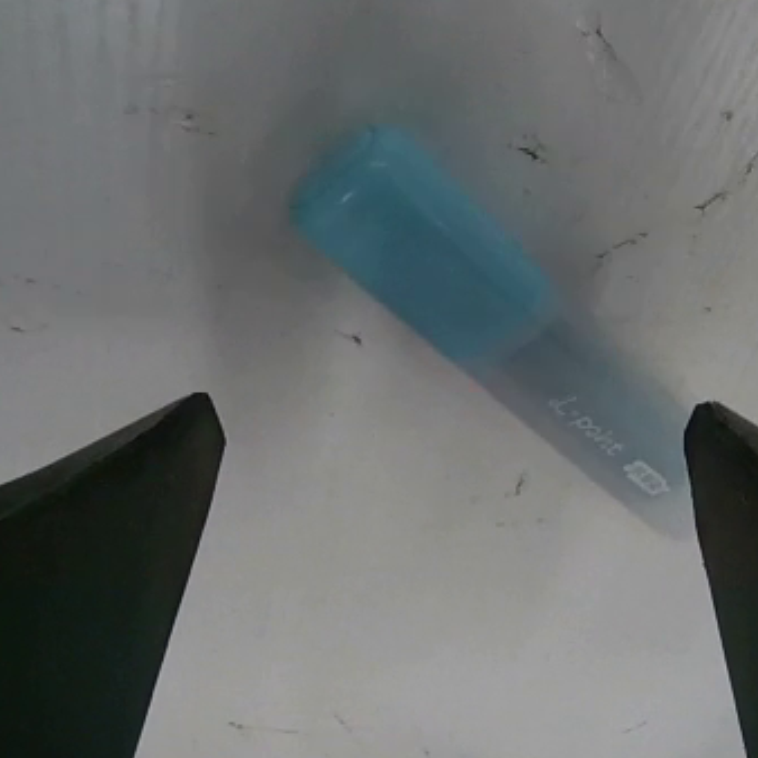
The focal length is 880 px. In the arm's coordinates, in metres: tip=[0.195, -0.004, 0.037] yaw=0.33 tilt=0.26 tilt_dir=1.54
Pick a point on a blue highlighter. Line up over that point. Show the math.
Blue highlighter: at (433, 263)
Spot straight below the gripper: (446, 370)
Error right in the image ≈ -0.001 m
Error up in the image ≈ 0.024 m
Image right, in the arm's axes = (cos(yaw), sin(yaw)) = (cos(0.33), sin(0.33)) = (0.946, 0.324)
Image up, in the arm's axes = (-sin(yaw), cos(yaw)) = (-0.324, 0.946)
Move = error right × image right + error up × image up = -0.001 × (0.946, 0.324) + 0.024 × (-0.324, 0.946) = (-0.009, 0.022) m
Target = tip + move = (0.195, -0.004) + (-0.009, 0.022) = (0.186, 0.018) m
Distance to move = √((-0.009)² + 0.022²) = 0.024 m
Lined up before the move (within 0.02 m)? 0.024 ≥ 0.02, so no
